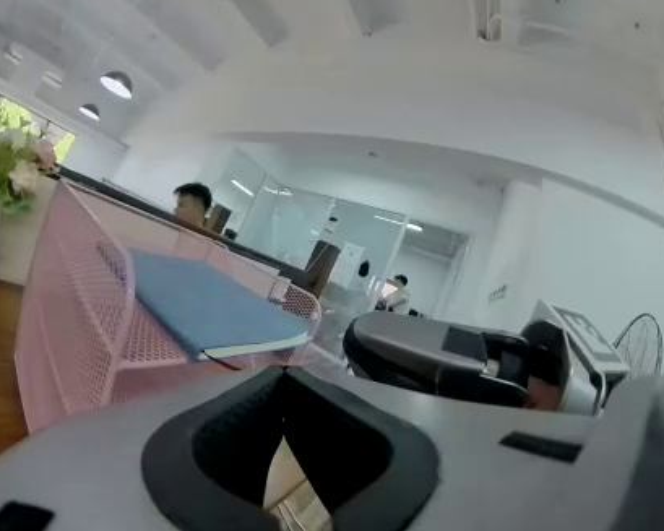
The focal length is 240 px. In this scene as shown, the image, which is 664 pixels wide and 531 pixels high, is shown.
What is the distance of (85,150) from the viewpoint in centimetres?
356.9

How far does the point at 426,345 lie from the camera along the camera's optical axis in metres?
0.12

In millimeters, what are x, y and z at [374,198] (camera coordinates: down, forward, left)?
(-993, 3650, -652)

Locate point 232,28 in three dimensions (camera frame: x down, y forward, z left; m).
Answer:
(-3.287, 2.320, 1.217)

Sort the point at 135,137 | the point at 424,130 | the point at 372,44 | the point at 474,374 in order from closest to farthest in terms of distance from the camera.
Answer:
the point at 474,374, the point at 424,130, the point at 372,44, the point at 135,137

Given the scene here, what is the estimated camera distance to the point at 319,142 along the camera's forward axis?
2123 mm

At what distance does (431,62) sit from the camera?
5.471 ft

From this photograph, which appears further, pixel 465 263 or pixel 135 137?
pixel 135 137

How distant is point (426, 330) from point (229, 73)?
13.834 ft

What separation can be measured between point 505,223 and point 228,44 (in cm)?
441.3

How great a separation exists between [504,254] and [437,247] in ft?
5.28

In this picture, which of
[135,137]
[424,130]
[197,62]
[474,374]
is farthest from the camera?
[135,137]

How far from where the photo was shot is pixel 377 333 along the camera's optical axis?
0.433 ft

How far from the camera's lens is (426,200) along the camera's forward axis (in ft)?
11.08

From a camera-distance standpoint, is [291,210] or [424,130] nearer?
[424,130]

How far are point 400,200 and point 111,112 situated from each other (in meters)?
6.63

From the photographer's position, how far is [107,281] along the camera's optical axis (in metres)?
0.10

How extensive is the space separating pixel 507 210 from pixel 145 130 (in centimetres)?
635.5

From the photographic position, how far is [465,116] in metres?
1.50

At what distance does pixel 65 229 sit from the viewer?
13.5 cm

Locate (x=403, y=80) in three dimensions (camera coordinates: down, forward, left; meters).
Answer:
(-1.510, 1.733, -0.654)

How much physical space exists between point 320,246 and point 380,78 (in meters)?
1.57

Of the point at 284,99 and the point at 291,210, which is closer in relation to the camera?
the point at 284,99
